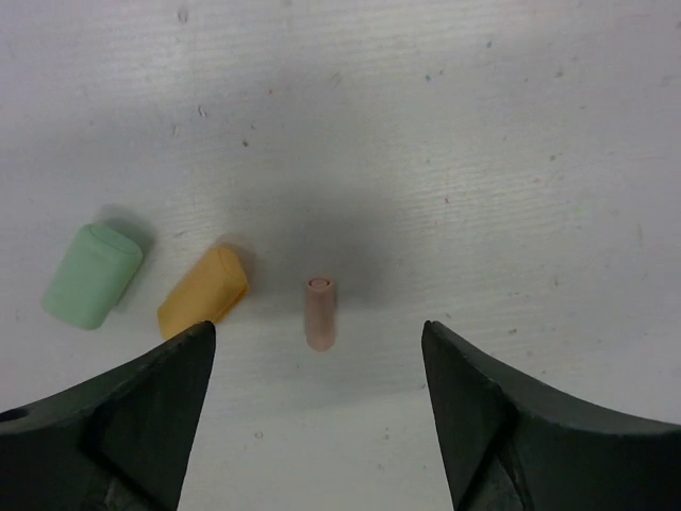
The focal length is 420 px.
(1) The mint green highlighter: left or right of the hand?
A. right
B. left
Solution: B.
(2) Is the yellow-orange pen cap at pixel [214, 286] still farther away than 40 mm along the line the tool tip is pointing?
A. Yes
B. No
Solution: B.
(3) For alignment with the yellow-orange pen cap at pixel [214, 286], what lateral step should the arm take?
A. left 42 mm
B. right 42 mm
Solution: A.
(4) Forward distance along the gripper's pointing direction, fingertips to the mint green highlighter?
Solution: 21 mm
